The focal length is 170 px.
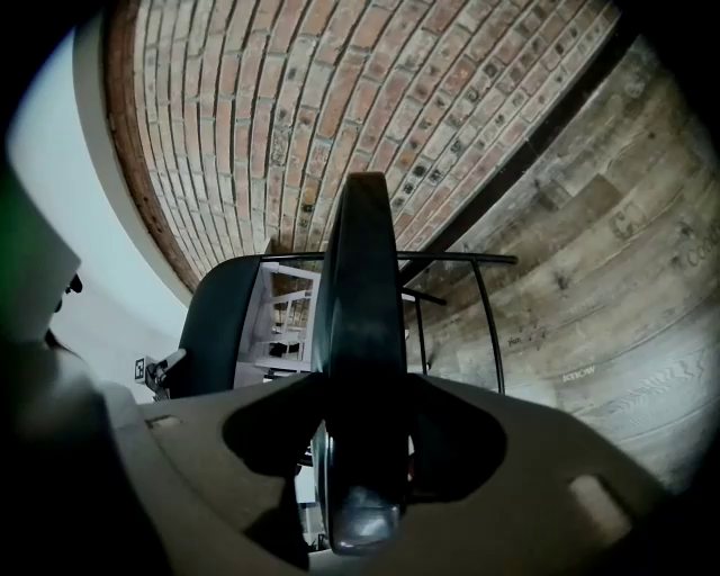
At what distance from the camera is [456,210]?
1.850 ft

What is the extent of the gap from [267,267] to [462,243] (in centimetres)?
78.2

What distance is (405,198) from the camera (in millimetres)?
530

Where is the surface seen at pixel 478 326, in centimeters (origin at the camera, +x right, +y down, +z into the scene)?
(39.6, 12.9, 50.8)

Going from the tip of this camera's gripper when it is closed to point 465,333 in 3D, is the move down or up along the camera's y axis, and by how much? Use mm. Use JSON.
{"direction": "down", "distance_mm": 108}

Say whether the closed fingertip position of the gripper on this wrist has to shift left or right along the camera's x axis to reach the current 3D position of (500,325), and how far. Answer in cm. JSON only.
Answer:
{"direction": "right", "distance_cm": 43.2}

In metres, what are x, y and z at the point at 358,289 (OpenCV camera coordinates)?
(-0.002, 0.000, 0.100)

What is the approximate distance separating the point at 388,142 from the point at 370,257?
470mm

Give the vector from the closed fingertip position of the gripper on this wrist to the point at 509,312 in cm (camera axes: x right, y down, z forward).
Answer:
(44.7, 1.7, 31.0)

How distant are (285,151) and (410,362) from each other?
3.187 ft

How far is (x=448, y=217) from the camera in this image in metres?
0.592

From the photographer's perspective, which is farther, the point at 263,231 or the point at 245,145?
the point at 263,231

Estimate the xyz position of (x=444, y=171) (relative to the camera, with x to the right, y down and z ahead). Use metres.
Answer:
(0.258, -0.366, 0.440)

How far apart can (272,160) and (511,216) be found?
30.39 inches

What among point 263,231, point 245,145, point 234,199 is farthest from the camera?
point 263,231

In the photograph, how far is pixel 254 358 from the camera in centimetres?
45.6

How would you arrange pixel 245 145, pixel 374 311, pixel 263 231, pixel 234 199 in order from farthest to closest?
pixel 263 231, pixel 234 199, pixel 245 145, pixel 374 311

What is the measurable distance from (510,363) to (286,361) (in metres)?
0.671

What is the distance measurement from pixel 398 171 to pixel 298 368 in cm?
67.8

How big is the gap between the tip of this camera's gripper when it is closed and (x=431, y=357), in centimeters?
69.0

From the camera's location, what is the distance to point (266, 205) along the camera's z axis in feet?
1.720

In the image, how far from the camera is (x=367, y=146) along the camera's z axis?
0.387m

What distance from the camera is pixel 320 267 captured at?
0.825m

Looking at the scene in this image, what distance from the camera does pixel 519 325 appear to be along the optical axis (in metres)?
0.379

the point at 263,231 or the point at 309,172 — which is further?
the point at 263,231

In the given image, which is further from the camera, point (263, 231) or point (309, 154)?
point (263, 231)

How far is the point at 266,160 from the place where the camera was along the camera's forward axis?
0.392 metres
